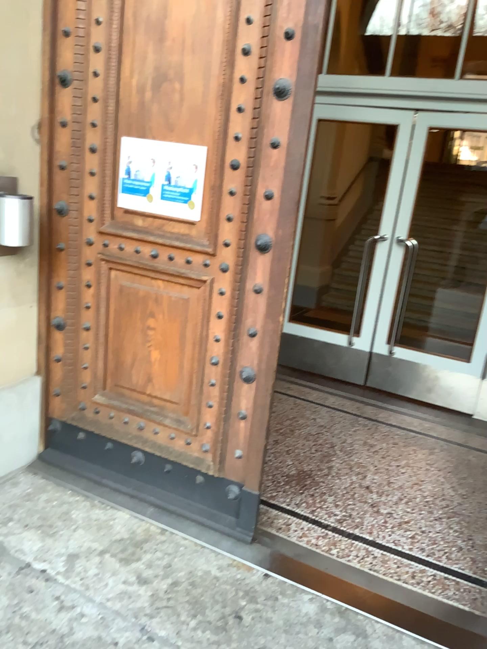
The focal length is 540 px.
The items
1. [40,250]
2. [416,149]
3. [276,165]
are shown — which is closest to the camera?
[276,165]

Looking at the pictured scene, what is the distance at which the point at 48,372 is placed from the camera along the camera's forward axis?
108 inches

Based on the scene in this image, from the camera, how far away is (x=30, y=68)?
2316 mm

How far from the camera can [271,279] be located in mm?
2166

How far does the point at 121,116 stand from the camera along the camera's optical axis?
2373 millimetres

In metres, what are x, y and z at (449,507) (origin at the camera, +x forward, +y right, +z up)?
(2.90, 1.11, -1.02)

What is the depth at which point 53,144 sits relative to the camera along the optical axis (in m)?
2.51

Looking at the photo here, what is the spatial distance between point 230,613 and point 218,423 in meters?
0.74

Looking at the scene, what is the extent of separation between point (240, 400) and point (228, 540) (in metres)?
0.63

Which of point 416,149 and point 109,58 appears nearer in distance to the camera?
point 109,58

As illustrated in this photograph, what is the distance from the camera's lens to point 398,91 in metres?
3.97

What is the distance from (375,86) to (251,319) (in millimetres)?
2661

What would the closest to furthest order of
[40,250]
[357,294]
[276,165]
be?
[276,165], [40,250], [357,294]

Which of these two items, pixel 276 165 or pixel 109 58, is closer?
pixel 276 165

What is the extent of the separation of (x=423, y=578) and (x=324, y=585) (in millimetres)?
463

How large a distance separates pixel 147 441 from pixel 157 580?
0.65 meters

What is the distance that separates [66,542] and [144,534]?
33 cm

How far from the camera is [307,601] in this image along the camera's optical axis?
83.3 inches

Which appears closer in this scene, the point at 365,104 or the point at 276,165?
the point at 276,165

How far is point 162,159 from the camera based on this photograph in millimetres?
2326

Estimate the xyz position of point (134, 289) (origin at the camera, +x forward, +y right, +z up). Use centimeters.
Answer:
(252, -50, 13)

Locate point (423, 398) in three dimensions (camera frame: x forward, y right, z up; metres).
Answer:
(4.33, 1.45, -0.65)

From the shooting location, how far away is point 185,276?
93.4 inches
